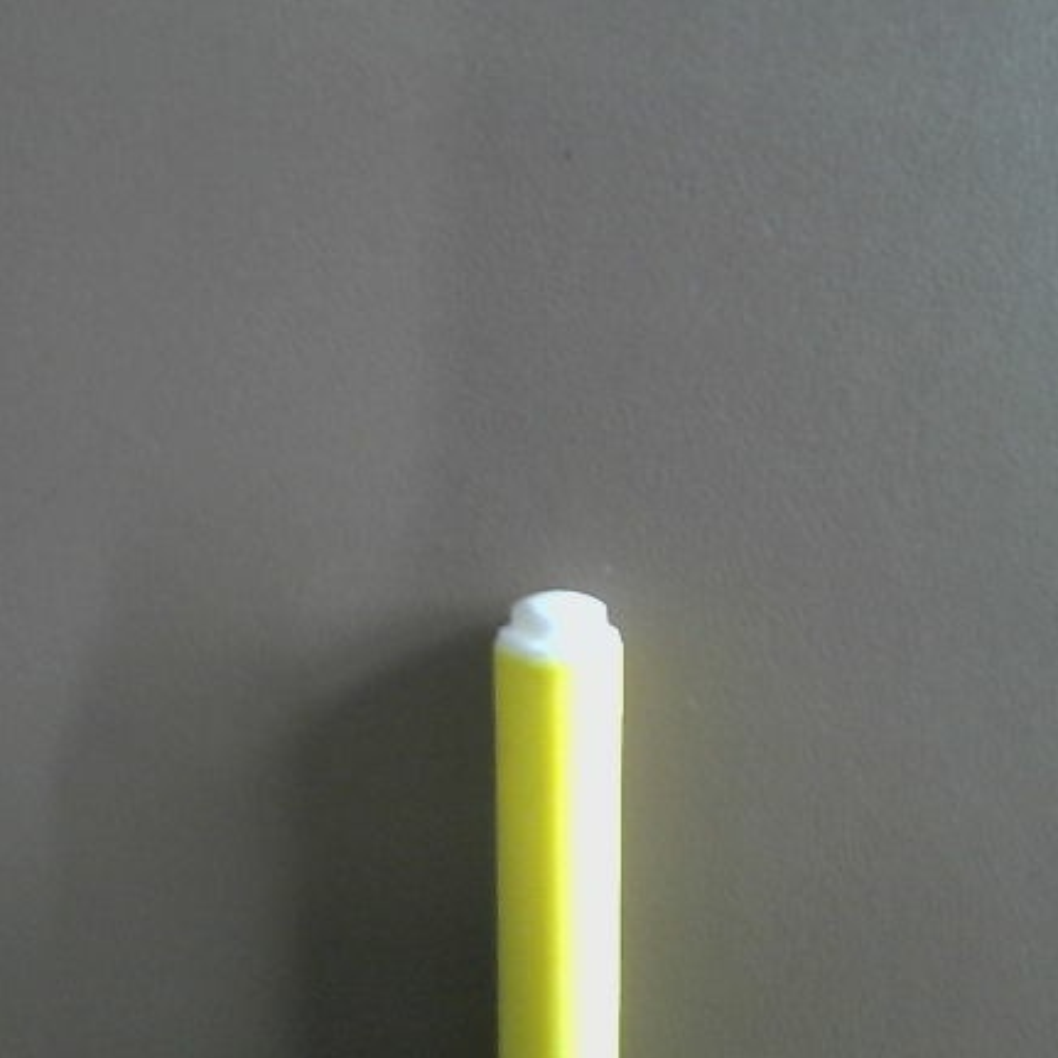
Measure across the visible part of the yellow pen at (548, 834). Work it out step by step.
True span ≈ 1.6 cm
Opposite edges: (497, 834), (619, 834)
Span in the image = 619 - 497 = 122 px
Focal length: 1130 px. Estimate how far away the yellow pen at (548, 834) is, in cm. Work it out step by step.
Distance = focal length × true span / span in the image = 1130 × 1.6 / 122 = 14.8 cm
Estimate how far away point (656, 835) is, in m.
0.153
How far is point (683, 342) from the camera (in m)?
0.148
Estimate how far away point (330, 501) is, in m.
0.151
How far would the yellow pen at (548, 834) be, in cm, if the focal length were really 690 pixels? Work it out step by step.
Distance = focal length × true span / span in the image = 690 × 1.6 / 122 = 9.0 cm
